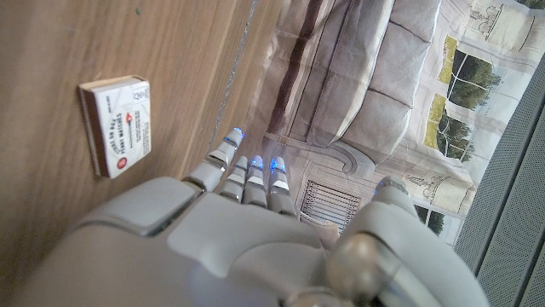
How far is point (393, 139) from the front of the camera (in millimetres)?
543

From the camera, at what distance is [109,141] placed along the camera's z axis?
109mm

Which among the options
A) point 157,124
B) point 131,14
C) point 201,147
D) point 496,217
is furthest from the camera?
point 496,217

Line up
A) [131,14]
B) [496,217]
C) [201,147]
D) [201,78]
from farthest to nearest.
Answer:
[496,217] > [201,147] > [201,78] > [131,14]

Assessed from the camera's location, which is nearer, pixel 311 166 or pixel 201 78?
pixel 201 78

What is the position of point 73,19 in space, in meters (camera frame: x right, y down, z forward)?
(-0.088, -0.056, 0.083)

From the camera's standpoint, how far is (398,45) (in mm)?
535

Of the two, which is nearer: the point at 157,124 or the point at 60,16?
the point at 60,16

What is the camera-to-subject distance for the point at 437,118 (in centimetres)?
56.0

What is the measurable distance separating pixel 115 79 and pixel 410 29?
27.55 inches

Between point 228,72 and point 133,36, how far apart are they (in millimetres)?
193

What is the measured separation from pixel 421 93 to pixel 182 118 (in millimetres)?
641

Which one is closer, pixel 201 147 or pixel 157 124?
pixel 157 124

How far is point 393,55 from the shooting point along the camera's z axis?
0.537 metres

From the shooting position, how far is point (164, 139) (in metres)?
0.185

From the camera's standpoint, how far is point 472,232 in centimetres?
111.7

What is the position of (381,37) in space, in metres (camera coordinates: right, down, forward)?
(0.290, -0.313, 0.525)

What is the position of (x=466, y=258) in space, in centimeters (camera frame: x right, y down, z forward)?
(113.6, 54.2, 113.7)

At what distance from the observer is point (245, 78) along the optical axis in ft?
1.364

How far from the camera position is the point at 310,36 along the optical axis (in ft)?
1.794

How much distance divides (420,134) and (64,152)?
68.8 cm

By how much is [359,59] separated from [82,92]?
585mm

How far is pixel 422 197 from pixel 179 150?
739 millimetres
